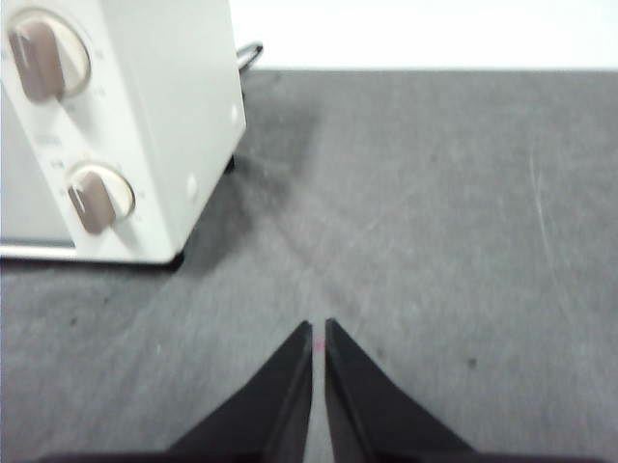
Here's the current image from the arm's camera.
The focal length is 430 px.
In this photo, of the spot at pixel (x=372, y=125) and the spot at pixel (x=118, y=86), the more distant one is the spot at pixel (x=372, y=125).
Looking at the spot at pixel (x=489, y=225) and the spot at pixel (x=565, y=124), the one further back is the spot at pixel (x=565, y=124).
The distance between the lens and the spot at pixel (x=307, y=211) is 0.368 m.
Measured in 3D, the distance from the spot at pixel (x=307, y=211) to the spot at pixel (x=489, y=225) is 0.147 m.
Of the spot at pixel (x=603, y=60) and the spot at pixel (x=336, y=413), the camera is closer to the spot at pixel (x=336, y=413).
A straight line from the spot at pixel (x=565, y=124) to the spot at pixel (x=372, y=125) would be 0.217 m long.
